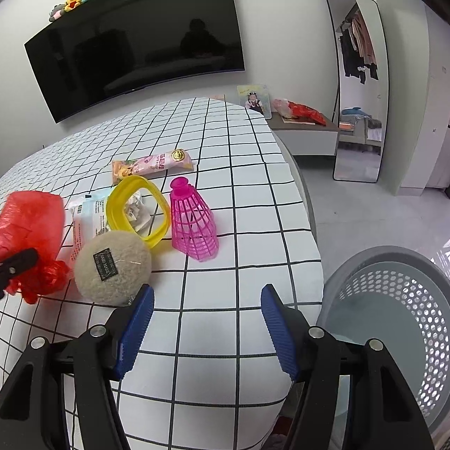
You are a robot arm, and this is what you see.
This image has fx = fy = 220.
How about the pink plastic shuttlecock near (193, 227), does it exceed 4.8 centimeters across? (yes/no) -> no
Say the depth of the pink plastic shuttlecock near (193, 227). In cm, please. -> Depth: 18.3 centimeters.
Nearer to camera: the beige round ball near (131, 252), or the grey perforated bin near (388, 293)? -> Looks like the beige round ball.
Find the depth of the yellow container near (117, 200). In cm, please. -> Depth: 20.4 centimeters.
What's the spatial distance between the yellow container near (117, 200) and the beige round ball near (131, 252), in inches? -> My estimate is 2.7 inches.
